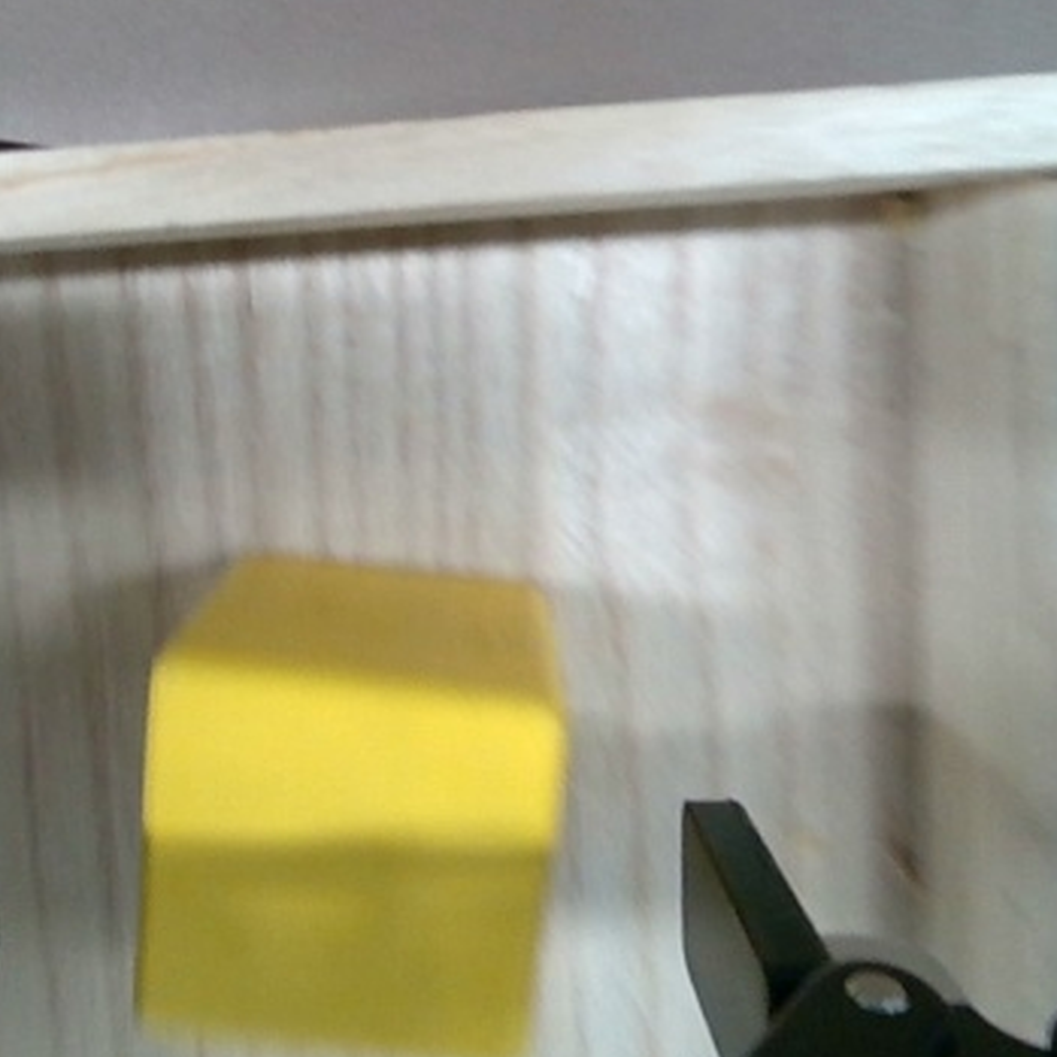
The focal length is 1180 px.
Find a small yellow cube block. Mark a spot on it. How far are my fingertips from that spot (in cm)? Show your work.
Where the fingertips would meet: pixel (339, 828), depth ≈ 16.4 cm
Small yellow cube block: pixel (349, 804), depth ≈ 15.0 cm
Forward = object depth - fingertip depth = 15.0 - 16.4 = -1.4 cm
Right of the fingertips ≈ 0.2 cm
Down from the fingertips ≈ -0.8 cm
Straight-line distance = √(forward² + right² + down²) = √((-1.4)² + 0.2² + (-0.8)²) = 1.6 cm
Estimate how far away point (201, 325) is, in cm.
20.1
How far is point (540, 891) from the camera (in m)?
0.150
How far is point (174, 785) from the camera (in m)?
0.152
